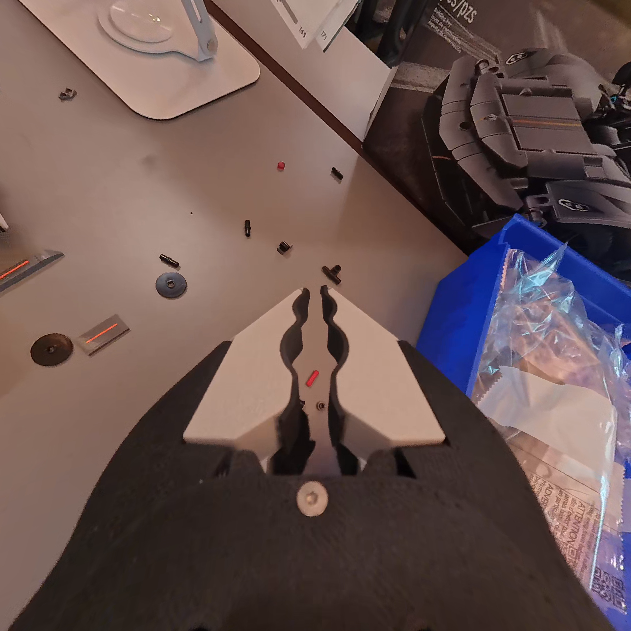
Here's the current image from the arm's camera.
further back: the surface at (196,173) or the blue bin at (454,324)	the surface at (196,173)
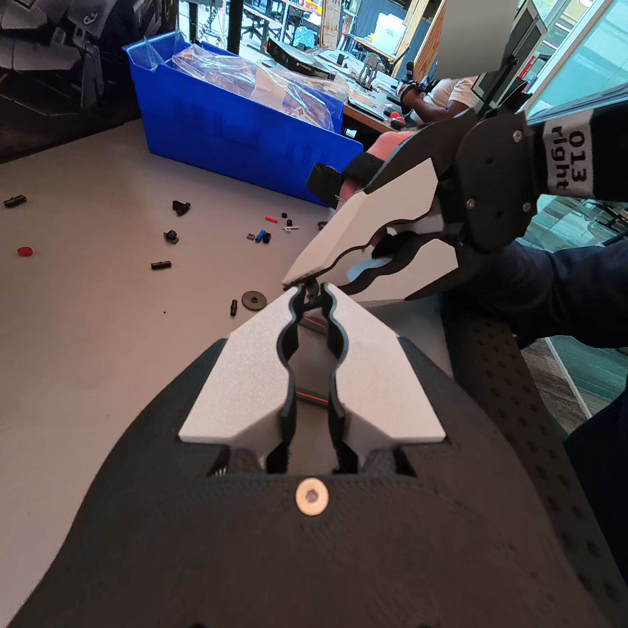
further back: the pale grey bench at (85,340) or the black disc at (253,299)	the black disc
